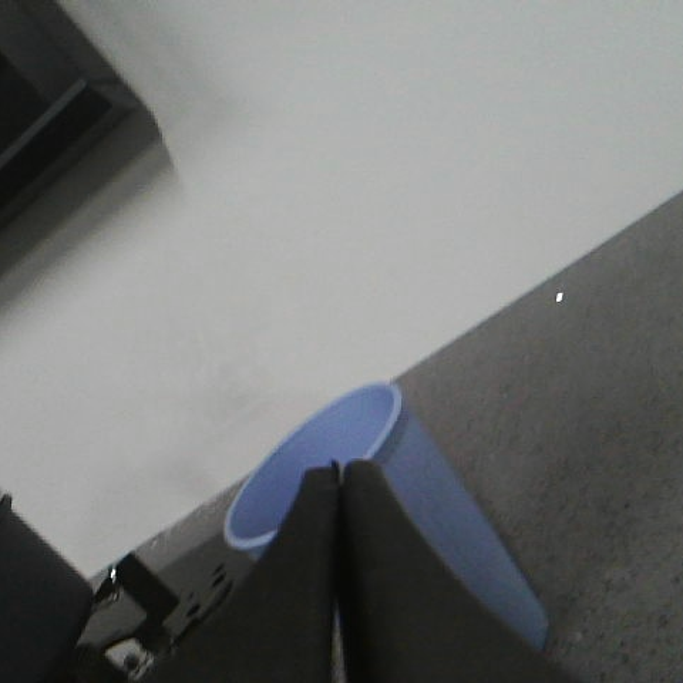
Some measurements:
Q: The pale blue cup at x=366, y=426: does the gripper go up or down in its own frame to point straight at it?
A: Down.
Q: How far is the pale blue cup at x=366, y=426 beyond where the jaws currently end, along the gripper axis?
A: Approximately 6.1 in.
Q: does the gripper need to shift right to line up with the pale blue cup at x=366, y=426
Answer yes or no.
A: Yes.
